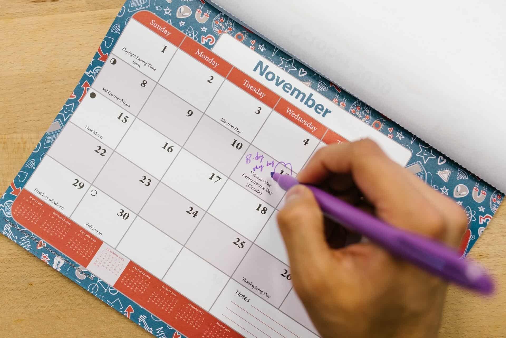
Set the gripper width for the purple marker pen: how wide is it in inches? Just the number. 0.5
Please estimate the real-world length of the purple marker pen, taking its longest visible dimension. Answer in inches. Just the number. 5.3
